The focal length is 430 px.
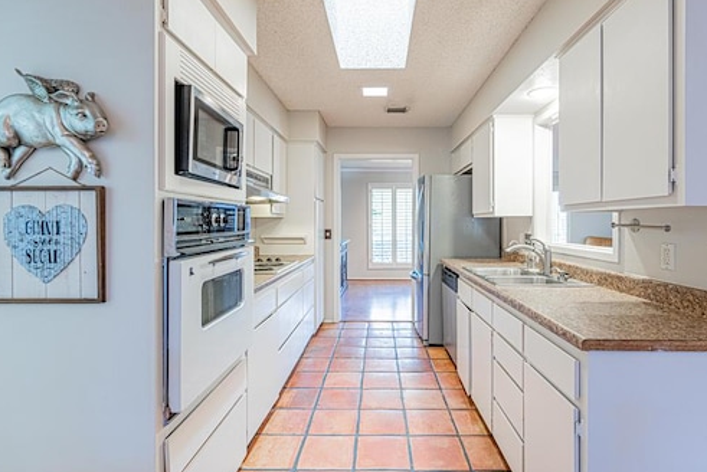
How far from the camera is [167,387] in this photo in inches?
56.3

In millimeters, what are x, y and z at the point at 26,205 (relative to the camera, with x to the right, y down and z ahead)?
(-1008, -98, 1370)

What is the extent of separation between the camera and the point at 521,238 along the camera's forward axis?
3.55m

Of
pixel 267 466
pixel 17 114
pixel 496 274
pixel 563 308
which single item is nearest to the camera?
pixel 17 114

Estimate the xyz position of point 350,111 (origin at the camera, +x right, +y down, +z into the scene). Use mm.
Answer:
(-23, -1325, 4523)

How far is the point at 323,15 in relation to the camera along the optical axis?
96.0 inches

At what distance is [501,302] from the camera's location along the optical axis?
83.1 inches

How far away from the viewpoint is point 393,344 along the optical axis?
4301 mm

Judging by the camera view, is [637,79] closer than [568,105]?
Yes

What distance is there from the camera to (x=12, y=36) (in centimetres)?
137

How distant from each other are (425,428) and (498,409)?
1.80ft

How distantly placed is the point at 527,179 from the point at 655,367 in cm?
224

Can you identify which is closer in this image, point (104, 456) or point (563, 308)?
point (104, 456)

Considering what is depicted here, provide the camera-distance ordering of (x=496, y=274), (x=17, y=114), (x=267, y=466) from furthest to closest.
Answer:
(x=496, y=274) → (x=267, y=466) → (x=17, y=114)

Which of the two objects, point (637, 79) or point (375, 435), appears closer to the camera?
point (637, 79)

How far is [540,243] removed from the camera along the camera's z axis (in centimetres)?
279

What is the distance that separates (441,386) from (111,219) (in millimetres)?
2604

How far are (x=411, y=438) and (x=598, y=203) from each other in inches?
64.0

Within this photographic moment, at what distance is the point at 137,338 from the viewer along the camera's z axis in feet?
4.55

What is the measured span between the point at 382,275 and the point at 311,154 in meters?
5.02

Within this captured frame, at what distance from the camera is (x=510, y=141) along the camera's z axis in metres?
3.28

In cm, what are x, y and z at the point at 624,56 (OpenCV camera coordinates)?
(97, -64, 148)

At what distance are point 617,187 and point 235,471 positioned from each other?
6.81 feet
